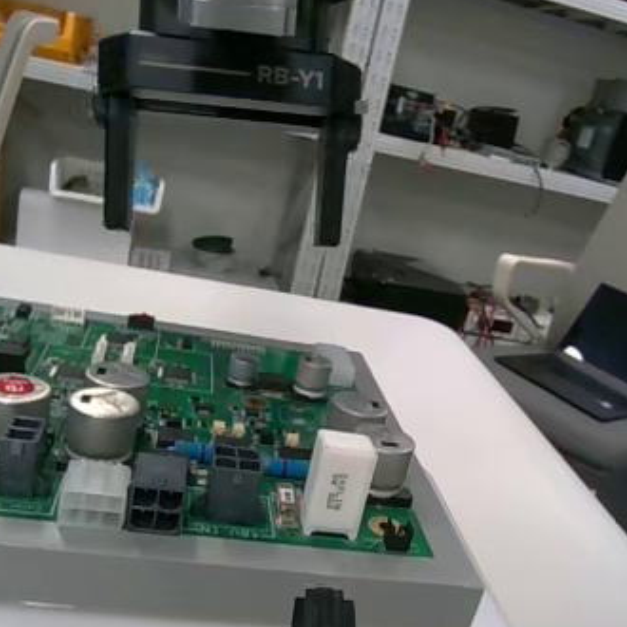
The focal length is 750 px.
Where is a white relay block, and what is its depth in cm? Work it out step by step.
Location: (341, 475)
Opposite edges: (327, 533), (350, 433)
Apparent size = √((350 - 327)² + (533 - 433)²) = 103 px
True size ≈ 2.5 cm
Depth = focal length × true size / apparent size = 750 × 2.5 / 103 = 18.2 cm
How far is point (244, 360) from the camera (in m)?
0.26
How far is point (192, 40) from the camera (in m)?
0.30
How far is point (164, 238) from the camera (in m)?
2.81
